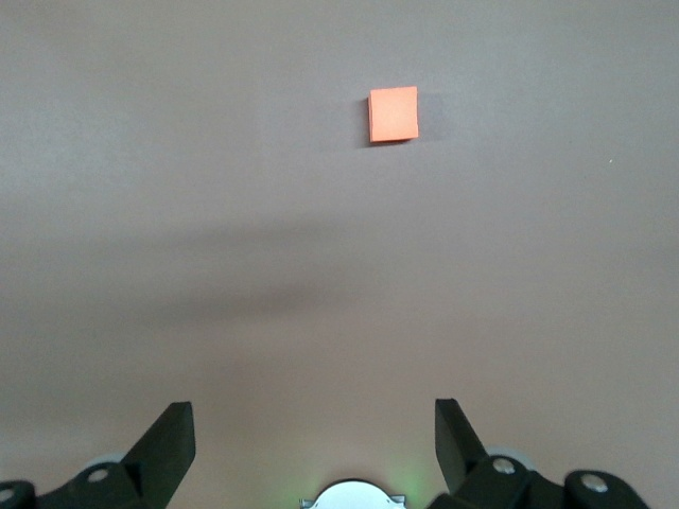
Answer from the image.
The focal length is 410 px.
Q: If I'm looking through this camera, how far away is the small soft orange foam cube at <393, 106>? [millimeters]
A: 531 millimeters
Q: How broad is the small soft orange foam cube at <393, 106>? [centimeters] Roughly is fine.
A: 6 centimeters
